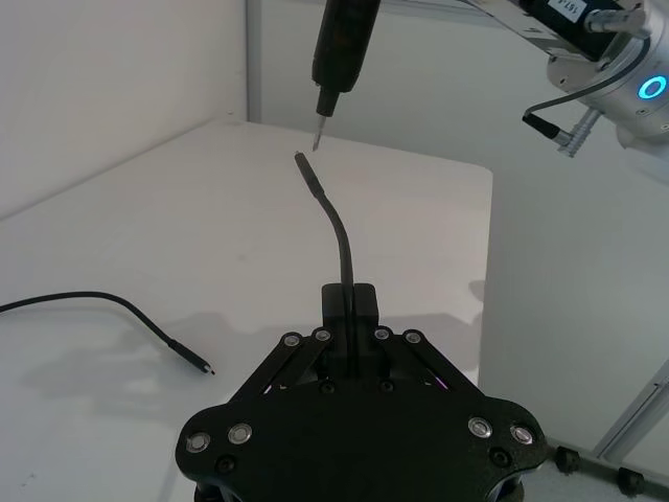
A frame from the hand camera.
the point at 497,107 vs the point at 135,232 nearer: the point at 135,232
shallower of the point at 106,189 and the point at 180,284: the point at 180,284
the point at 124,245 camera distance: 43.3 centimeters
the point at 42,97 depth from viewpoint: 46.7 centimeters
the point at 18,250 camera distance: 40.8 centimeters
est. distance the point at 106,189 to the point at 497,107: 64.6 centimeters
